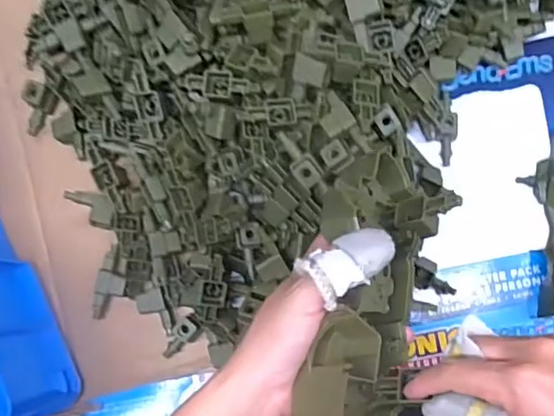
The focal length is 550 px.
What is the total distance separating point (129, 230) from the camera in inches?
20.14

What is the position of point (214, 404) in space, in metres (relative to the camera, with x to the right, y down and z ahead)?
(-0.032, 0.104, 0.284)

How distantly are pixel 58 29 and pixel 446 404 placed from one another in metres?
0.45

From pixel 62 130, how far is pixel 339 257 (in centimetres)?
35.2

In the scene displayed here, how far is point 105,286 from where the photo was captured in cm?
51.7

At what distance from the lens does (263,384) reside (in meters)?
0.28

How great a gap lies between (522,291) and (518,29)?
0.24 metres

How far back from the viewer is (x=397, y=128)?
0.46 m

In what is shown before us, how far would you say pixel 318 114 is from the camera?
453 millimetres

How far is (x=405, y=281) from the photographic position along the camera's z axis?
1.095 ft

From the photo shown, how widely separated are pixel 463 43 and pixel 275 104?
0.18 metres

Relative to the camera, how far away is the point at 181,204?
1.609 ft

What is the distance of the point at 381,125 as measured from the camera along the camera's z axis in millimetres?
457

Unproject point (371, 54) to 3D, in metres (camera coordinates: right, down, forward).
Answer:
(0.077, -0.116, 0.445)

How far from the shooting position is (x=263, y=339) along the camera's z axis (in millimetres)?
287

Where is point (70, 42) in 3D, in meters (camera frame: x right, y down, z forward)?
(-0.167, -0.133, 0.534)
